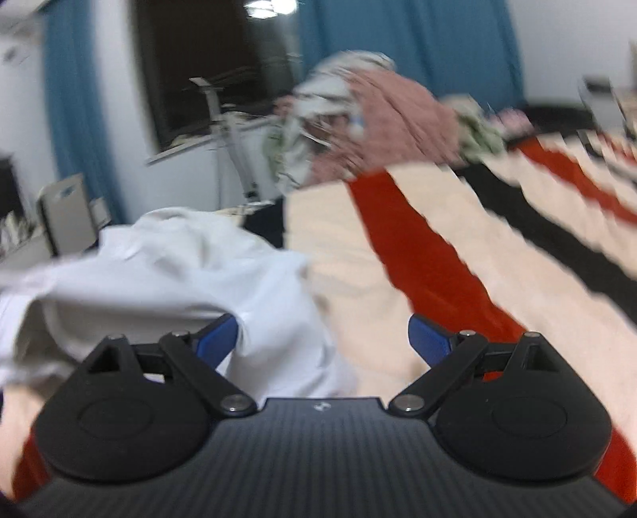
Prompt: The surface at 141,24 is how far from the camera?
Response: Approximately 1.223 metres.

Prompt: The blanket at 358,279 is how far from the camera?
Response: Approximately 0.298 metres.

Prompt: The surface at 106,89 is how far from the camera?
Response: Approximately 1.295 metres.

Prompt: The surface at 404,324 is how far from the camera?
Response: Approximately 0.227 metres.

